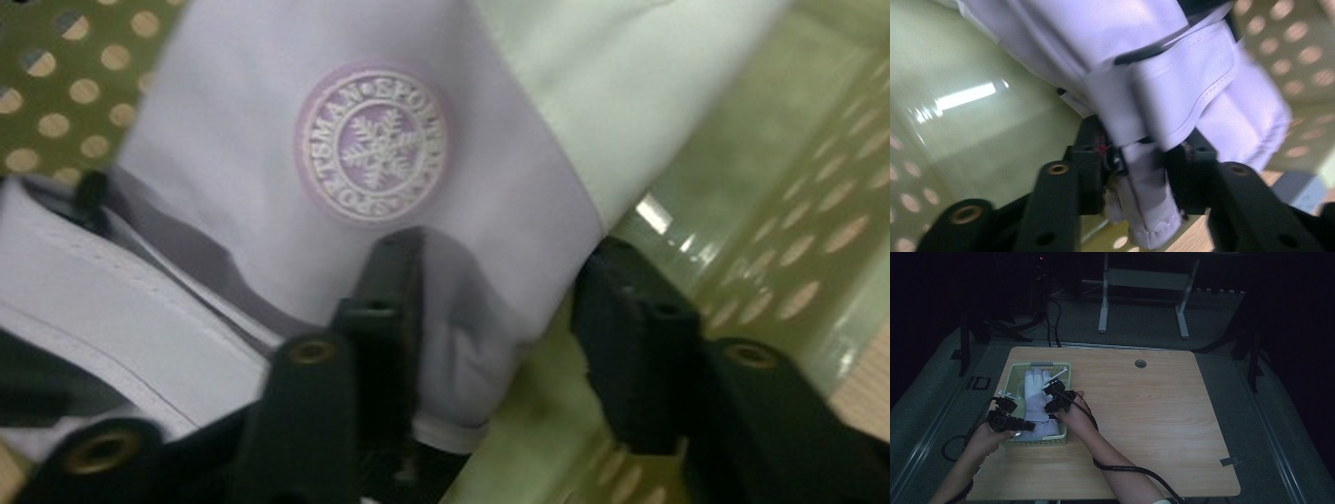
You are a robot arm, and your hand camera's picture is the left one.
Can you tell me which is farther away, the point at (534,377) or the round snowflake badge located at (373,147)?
point at (534,377)

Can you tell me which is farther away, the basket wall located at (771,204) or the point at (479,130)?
basket wall located at (771,204)

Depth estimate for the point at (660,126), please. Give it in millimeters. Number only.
92

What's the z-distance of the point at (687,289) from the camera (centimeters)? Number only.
15.3

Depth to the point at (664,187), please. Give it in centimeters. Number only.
16.0

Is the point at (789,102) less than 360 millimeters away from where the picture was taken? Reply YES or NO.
YES

